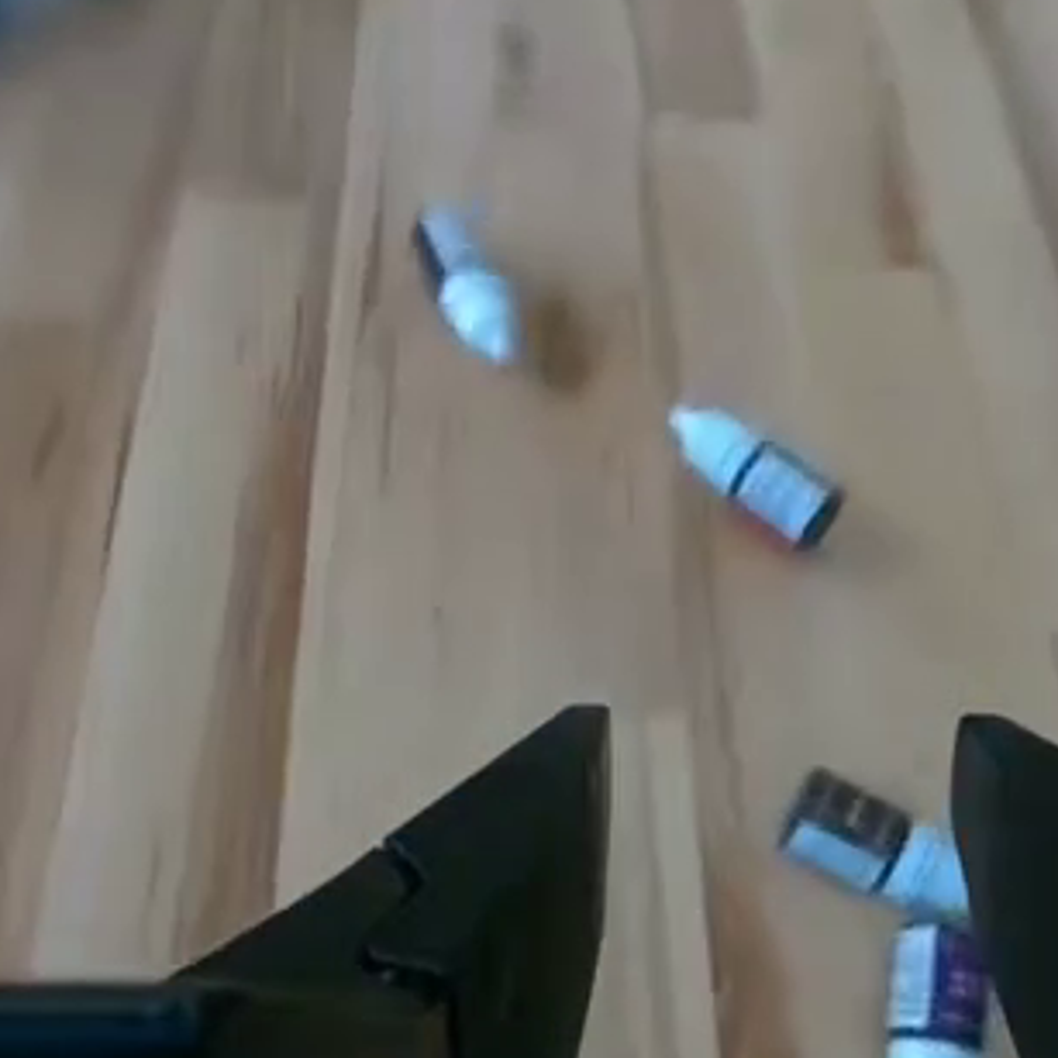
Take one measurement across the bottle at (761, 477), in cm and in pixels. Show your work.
Real span ~ 5.0 cm
Edge pixels: (674, 415), (828, 525)
Apparent span = sqrt((828 - 674)**2 + (525 - 415)**2) = 189 px
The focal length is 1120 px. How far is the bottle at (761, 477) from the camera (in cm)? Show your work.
Distance = focal length * real span / apparent span = 1120 * 5.0 / 189 = 29.6 cm
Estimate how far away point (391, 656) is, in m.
0.259
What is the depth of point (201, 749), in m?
0.242
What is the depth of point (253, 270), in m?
0.313
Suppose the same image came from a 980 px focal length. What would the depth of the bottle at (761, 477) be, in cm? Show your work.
Distance = focal length * real span / apparent span = 980 * 5.0 / 189 = 25.9 cm
